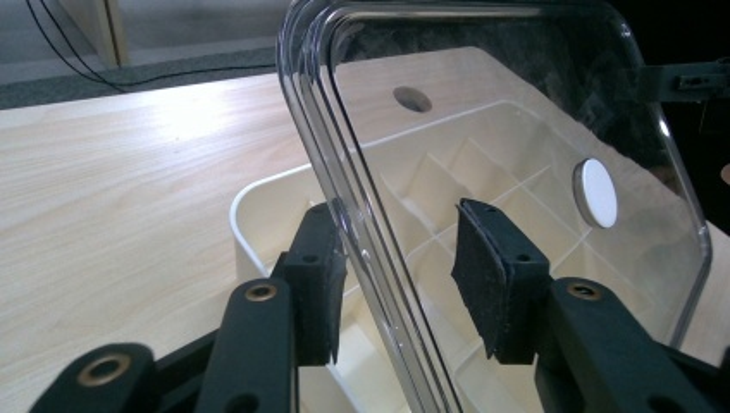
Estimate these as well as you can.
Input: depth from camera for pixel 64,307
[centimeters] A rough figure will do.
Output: 20 cm.
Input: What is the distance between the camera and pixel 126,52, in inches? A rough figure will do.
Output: 50 in.
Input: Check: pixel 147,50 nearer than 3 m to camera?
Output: Yes.
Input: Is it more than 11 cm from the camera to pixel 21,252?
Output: Yes.
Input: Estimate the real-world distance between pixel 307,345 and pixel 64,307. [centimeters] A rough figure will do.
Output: 20 cm.
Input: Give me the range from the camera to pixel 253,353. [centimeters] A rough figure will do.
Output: 5 cm.
